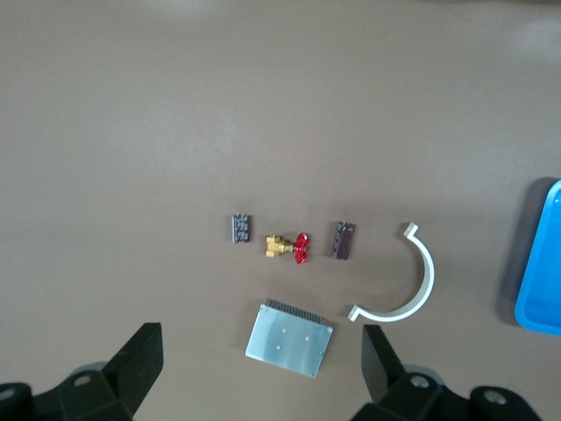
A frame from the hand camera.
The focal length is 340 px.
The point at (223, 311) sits 25 in from the camera.
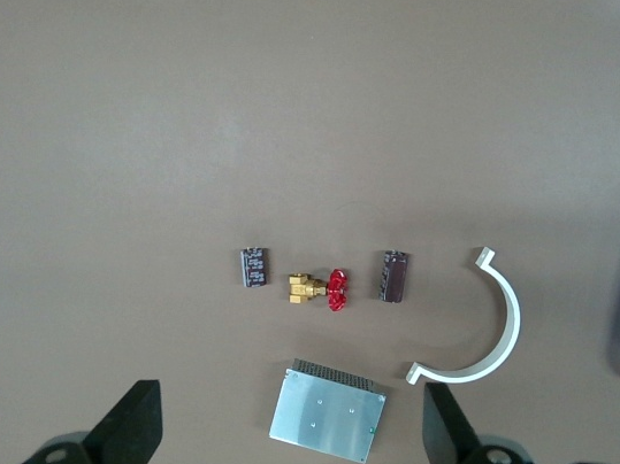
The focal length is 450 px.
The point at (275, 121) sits 22 in from the camera.
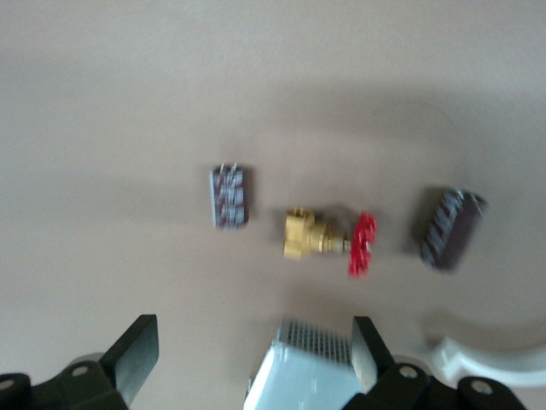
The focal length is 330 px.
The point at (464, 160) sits 10 in from the camera.
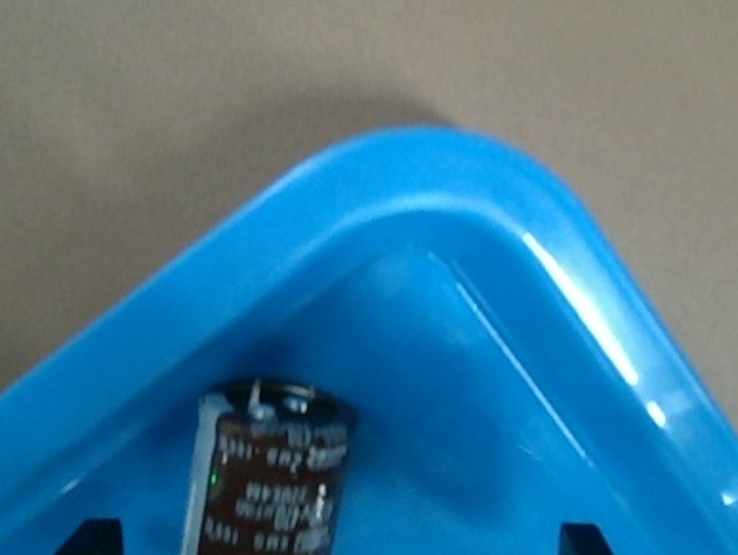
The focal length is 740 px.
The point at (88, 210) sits 6 in from the camera.
